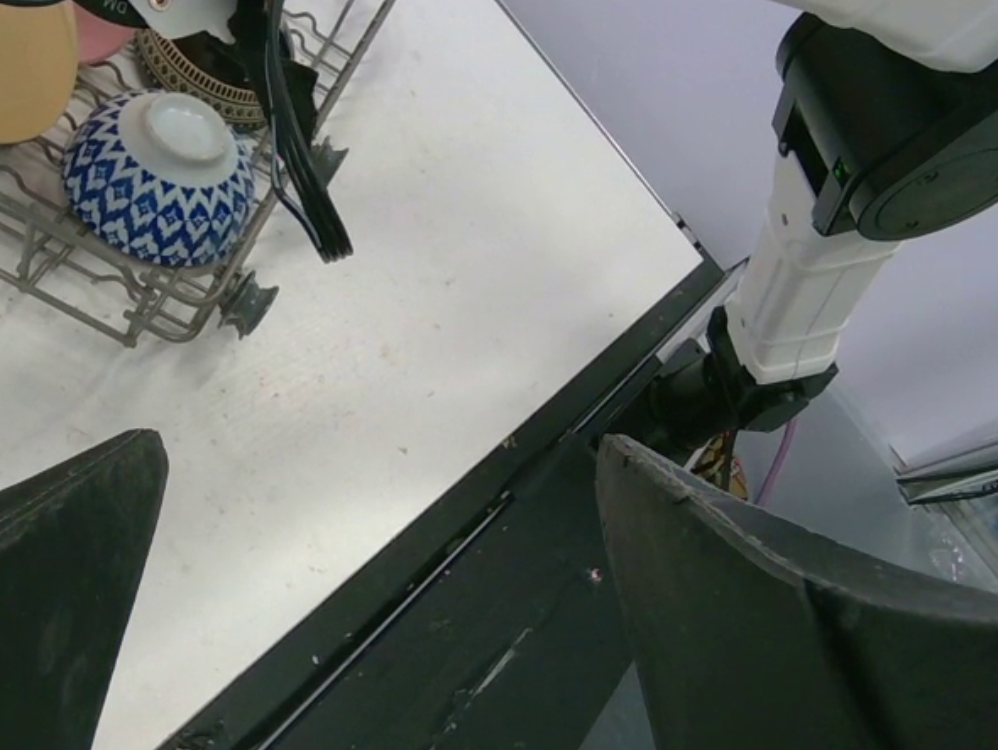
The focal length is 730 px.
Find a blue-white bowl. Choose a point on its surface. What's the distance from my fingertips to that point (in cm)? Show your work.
Where the fingertips would meet: at (378, 446), depth ≈ 14.9 cm
Blue-white bowl: at (156, 158), depth ≈ 40.5 cm
Forward = object depth - fingertip depth = 40.5 - 14.9 = 25.6 cm
Right of the fingertips ≈ -13.2 cm
Down from the fingertips ≈ -13.0 cm
Distance = √(forward² + right² + down²) = √(25.6² + (-13.2)² + (-13.0)²) = 31.6 cm
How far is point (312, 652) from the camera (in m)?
0.39
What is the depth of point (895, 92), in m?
0.27
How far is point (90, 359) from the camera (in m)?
0.40
